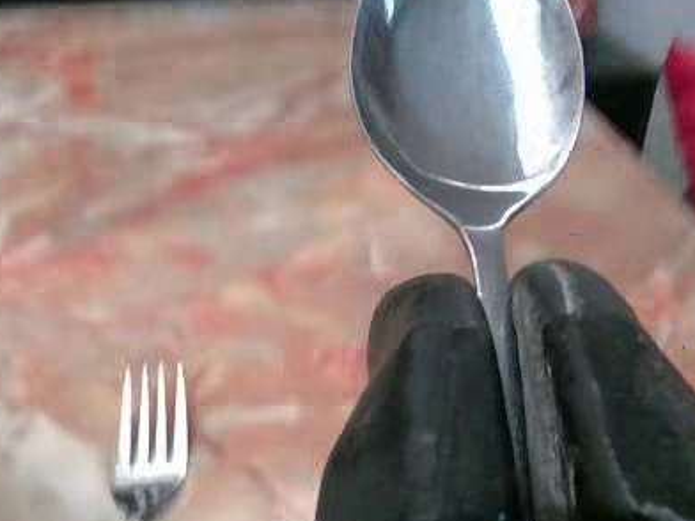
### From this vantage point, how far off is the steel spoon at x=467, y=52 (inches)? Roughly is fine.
~5 in

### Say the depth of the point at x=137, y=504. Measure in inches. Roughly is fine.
~9 in

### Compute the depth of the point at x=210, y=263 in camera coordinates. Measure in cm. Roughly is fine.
~35 cm

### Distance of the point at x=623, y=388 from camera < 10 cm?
yes

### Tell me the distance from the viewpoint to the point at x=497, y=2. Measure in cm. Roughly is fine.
~12 cm

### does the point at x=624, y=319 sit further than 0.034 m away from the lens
yes

